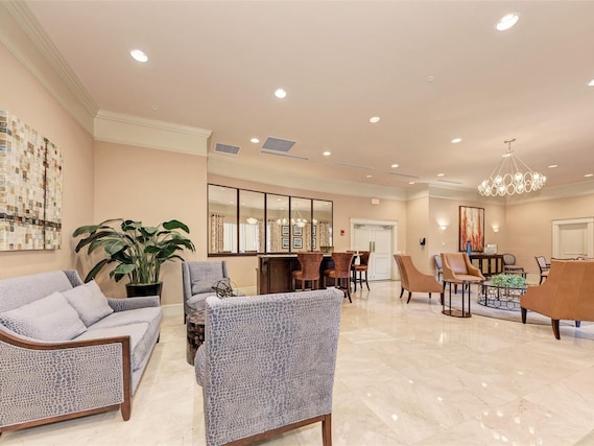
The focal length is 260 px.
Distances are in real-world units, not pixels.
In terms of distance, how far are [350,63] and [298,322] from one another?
8.87 feet

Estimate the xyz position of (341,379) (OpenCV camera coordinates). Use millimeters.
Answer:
(415, 1435, 2405)

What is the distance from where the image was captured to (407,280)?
5457mm

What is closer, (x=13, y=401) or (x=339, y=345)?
(x=13, y=401)

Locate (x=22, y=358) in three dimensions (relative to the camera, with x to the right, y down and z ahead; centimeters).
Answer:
(-163, 81, 159)

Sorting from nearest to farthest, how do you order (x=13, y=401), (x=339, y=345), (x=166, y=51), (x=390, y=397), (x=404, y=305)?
(x=13, y=401) → (x=390, y=397) → (x=166, y=51) → (x=339, y=345) → (x=404, y=305)

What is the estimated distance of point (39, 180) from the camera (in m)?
2.60

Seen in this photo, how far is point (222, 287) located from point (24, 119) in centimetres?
281

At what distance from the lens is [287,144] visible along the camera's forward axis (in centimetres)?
526

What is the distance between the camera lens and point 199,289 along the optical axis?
393 centimetres

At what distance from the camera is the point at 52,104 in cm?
294

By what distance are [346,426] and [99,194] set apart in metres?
4.42

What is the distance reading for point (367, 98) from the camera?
3.50m

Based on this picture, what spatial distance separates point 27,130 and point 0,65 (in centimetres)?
51

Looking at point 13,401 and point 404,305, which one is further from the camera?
point 404,305

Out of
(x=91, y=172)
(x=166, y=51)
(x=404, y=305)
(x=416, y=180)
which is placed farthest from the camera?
(x=416, y=180)

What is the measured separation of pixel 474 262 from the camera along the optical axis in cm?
862

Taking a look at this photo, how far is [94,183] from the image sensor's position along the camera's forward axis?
4034 mm

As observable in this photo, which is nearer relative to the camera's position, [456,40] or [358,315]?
[456,40]

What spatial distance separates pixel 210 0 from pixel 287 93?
1.45 meters

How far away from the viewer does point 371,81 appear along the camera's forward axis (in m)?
3.12

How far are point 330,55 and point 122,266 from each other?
3523mm

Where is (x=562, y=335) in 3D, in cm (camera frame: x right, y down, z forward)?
(359, 153, 351)
